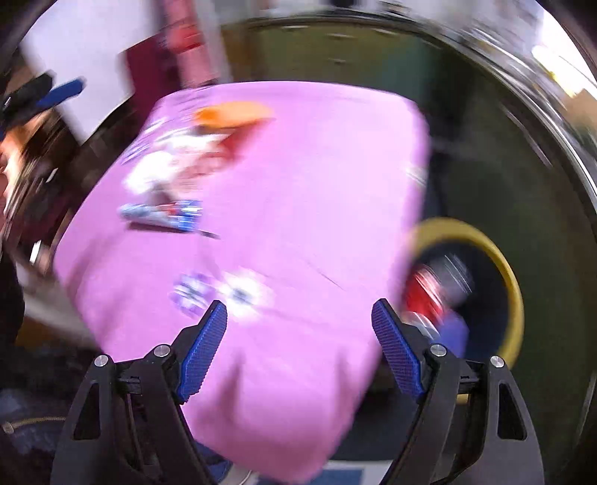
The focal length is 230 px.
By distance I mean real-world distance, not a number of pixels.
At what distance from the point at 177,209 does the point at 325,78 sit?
1793 mm

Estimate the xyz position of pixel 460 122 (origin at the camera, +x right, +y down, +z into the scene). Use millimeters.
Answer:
(776, -586, 753)

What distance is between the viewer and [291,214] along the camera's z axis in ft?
0.781

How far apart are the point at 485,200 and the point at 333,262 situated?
80.6 cm

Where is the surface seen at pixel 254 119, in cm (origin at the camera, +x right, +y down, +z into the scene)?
(-6.5, -19.7, 31.3)

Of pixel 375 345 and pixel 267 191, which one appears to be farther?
pixel 267 191

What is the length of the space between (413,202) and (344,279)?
125 millimetres

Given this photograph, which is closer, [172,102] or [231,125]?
[231,125]

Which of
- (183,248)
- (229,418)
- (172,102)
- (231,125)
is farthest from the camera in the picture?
(172,102)

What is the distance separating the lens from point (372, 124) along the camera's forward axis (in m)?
0.303

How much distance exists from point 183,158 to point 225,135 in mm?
70

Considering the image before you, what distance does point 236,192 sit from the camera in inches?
10.34

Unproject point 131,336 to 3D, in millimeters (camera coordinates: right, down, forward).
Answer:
(-178, 98, 189)

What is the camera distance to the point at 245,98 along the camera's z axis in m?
0.385

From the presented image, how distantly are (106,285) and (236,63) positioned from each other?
159.1 cm

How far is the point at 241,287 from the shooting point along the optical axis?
8.10 inches

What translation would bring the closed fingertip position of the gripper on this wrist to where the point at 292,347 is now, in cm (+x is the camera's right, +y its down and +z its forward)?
(-0.4, 4.6, 4.7)

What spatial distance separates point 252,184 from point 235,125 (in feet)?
0.402

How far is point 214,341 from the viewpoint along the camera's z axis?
96mm

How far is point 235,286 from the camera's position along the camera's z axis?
0.678 ft

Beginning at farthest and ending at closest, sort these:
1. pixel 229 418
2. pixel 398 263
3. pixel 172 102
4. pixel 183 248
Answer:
pixel 172 102, pixel 183 248, pixel 398 263, pixel 229 418

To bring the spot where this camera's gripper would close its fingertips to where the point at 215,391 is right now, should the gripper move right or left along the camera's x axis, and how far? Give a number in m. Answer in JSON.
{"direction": "left", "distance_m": 0.070}

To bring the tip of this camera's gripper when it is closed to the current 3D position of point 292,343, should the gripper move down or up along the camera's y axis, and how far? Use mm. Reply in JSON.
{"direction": "down", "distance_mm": 43}

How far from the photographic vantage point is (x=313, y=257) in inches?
8.37

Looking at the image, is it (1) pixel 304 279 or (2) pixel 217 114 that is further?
(2) pixel 217 114

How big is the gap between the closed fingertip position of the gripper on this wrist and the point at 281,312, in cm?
6.6

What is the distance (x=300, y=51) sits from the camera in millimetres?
1263
